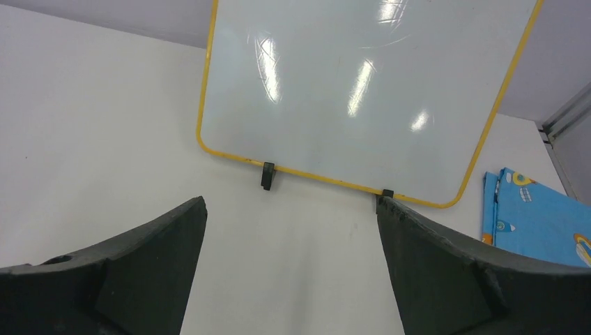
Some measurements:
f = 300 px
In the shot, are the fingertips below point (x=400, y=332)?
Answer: No.
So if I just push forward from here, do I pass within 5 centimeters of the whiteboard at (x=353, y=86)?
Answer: No.
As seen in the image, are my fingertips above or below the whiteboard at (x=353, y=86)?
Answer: Below.
